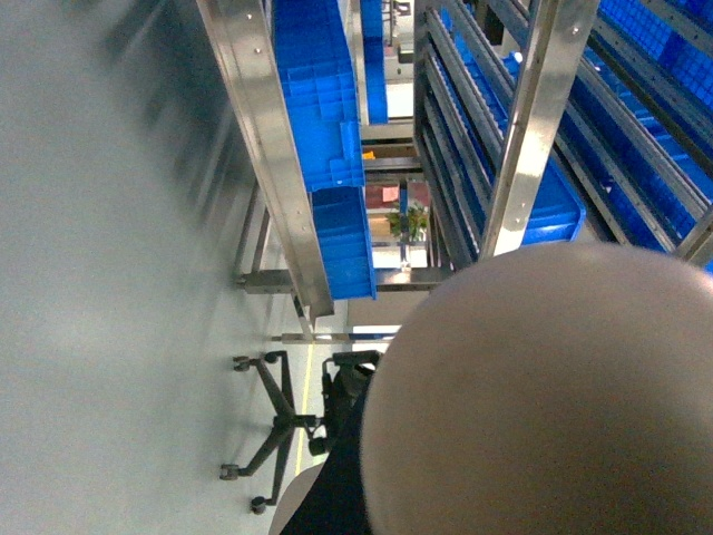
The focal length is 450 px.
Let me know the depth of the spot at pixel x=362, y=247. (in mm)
1326
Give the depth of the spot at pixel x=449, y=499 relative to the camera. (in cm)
6.7
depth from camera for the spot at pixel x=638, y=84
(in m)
1.406
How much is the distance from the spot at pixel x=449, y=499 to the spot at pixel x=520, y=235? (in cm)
112.4
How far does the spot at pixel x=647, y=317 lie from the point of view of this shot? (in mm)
70
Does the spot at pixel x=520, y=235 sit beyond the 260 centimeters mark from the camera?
no
